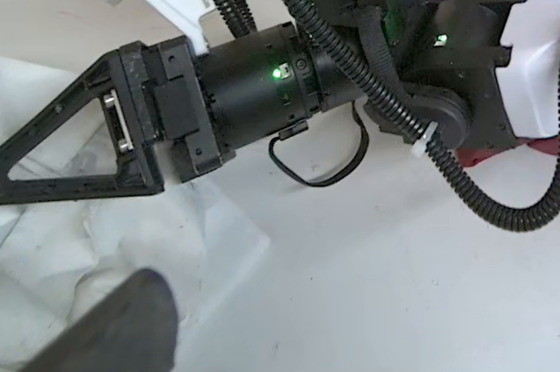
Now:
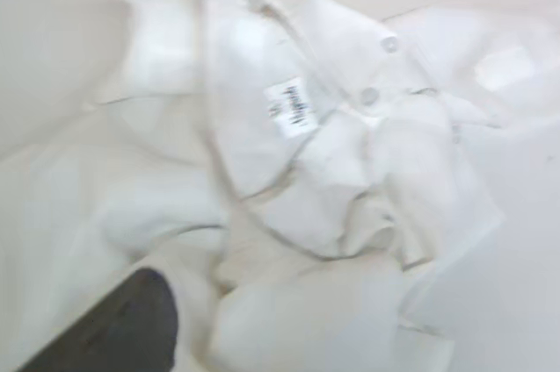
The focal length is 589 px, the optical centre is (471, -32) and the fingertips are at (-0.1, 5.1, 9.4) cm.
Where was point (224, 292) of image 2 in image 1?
out of view
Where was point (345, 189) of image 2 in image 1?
[66, 276]
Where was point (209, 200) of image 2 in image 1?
out of view
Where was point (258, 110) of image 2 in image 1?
out of view
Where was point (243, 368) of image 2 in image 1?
out of view
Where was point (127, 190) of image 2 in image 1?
out of view
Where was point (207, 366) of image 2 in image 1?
out of view
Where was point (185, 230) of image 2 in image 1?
out of view
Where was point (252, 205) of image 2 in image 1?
out of view
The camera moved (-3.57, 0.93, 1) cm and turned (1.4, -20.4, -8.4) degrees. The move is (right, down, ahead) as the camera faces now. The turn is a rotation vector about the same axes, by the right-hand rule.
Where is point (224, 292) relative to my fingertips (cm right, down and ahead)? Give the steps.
Match in image 1: out of view, so can't triangulate
Estimated depth ≈ 25.8 cm
Right of the camera ≈ -10.9 cm
Down from the camera ≈ 13.3 cm
Offset = (right, down, depth) - fingertips = (-10.9, 13.3, 25.8) - (-0.1, 5.1, 9.4) = (-10.8, 8.2, 16.4) cm
Would closing now pinch that exact spot? no
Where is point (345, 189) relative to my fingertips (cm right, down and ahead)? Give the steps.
Match in image 1: (66, 276)
Lens distortion: small
With the camera's turn undone = (66, 276) rotated by (-1.4, 20.4, 8.4) degrees = (287, 204)
Parallax in x = 287 - 345 = -58 px
Pixels from centre = 287 - 471 = -184 px
Depth = (focal length * move right - pixels from centre * move ahead) / parallax = (589 * (-3.57) - (-184) * 1) / (-58) = (-2102.73 - (-184)) / (-58) = -1918.73 / (-58) = 33.1 cm
Right of the camera ≈ -7.1 cm
Down from the camera ≈ 11.7 cm
Offset = (right, down, depth) - fingertips = (-7.1, 11.7, 33.1) - (-0.1, 5.1, 9.4) = (-7.0, 6.6, 23.7) cm
Would closing now pinch that exact spot? no
